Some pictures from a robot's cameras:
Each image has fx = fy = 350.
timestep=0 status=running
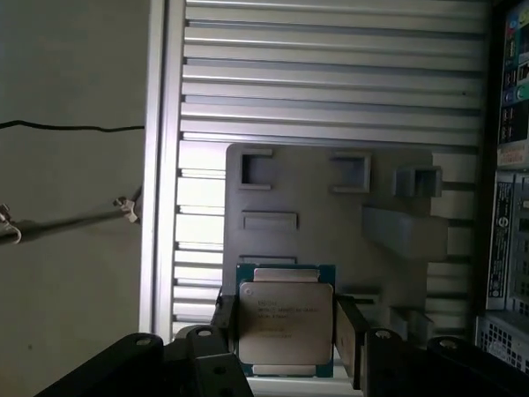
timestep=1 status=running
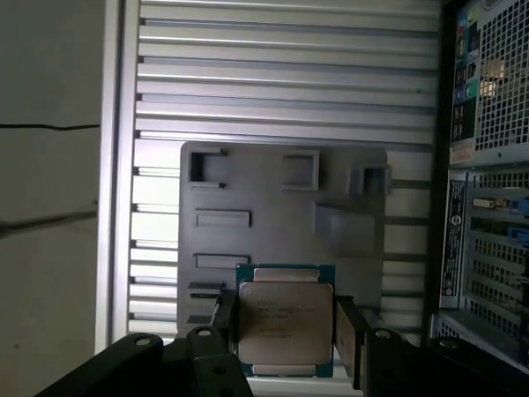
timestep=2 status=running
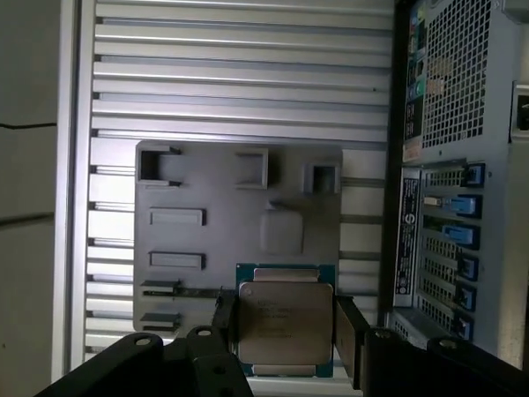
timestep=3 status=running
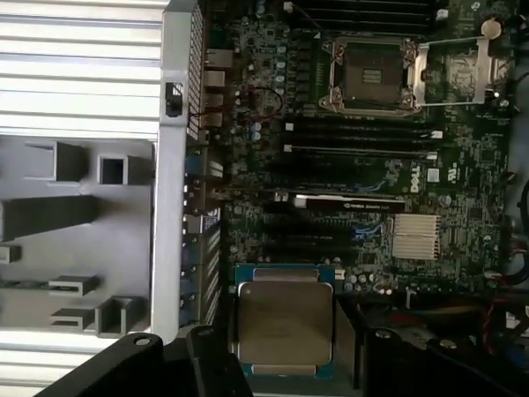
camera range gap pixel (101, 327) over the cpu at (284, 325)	7.1 inches
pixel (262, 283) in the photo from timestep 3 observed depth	6.2 inches
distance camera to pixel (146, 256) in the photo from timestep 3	14.7 inches
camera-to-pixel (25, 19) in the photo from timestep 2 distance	46.8 inches
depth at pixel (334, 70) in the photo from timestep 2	14.6 inches
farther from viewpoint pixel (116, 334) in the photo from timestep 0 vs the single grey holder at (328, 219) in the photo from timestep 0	pixel (116, 334) in the photo from timestep 0
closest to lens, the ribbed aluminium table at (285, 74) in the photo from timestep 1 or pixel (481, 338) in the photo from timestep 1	pixel (481, 338) in the photo from timestep 1
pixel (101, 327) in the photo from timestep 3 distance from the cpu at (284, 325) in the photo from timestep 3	10.1 inches
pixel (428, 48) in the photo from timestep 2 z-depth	12.2 inches
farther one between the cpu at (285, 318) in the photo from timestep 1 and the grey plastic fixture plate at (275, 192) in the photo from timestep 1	the grey plastic fixture plate
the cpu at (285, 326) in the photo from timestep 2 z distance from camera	6.2 inches
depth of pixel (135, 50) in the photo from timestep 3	14.5 inches
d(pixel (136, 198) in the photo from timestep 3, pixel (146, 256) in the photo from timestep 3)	2.5 inches
